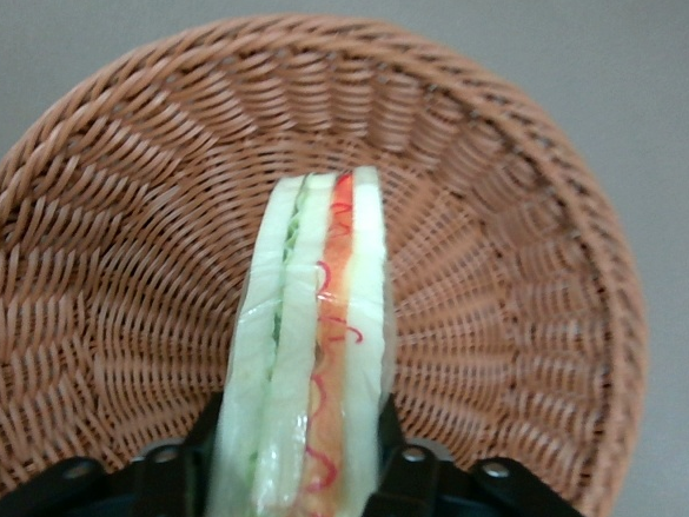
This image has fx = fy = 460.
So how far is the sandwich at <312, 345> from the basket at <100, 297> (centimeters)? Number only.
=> 14.0
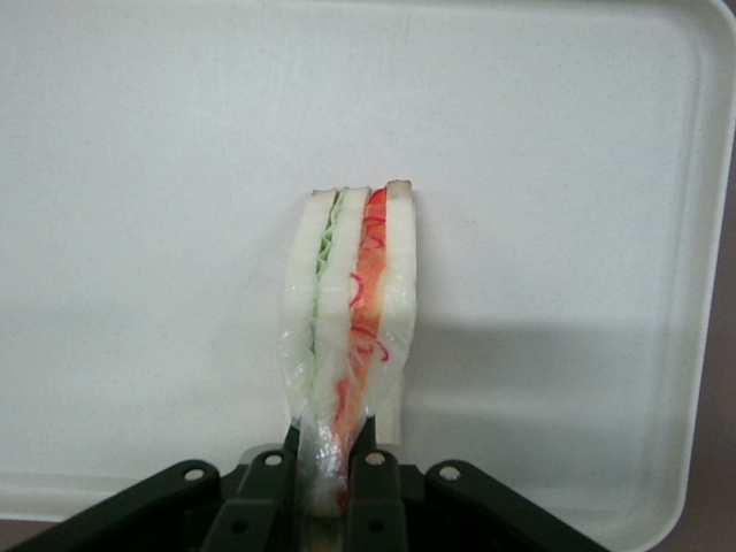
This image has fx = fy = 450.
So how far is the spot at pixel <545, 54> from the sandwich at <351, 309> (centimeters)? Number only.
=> 15.2
